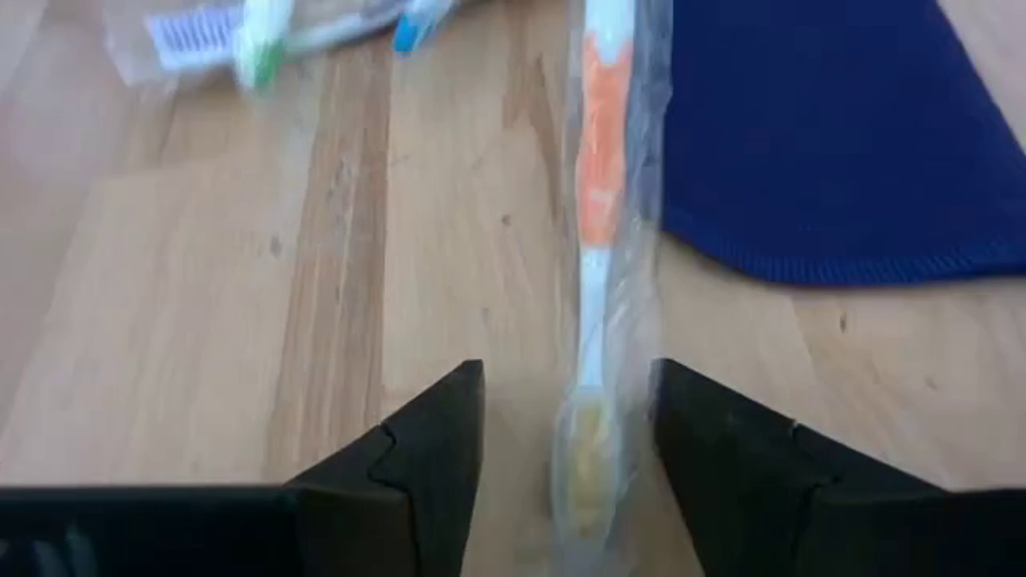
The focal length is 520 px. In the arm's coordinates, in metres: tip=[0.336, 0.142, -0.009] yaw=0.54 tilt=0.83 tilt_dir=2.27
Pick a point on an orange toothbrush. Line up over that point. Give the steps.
Orange toothbrush: pixel (605, 255)
Going straight down, the gripper lands at: (565, 379)
Error right in the image ≈ 0.009 m
Error up in the image ≈ 0.027 m
Image right, in the arm's axes = (cos(yaw), sin(yaw)) = (cos(0.54), sin(0.54)) = (0.858, 0.514)
Image up, in the arm's axes = (-sin(yaw), cos(yaw)) = (-0.514, 0.858)
Move = error right × image right + error up × image up = 0.009 × (0.858, 0.514) + 0.027 × (-0.514, 0.858) = (-0.006, 0.028) m
Goal = tip + move = (0.336, 0.142) + (-0.006, 0.028) = (0.330, 0.170) m
Length of the move = √((-0.006)² + 0.028²) = 0.029 m
Lined up before the move (within 0.02 m)? 0.029 ≥ 0.02, so no
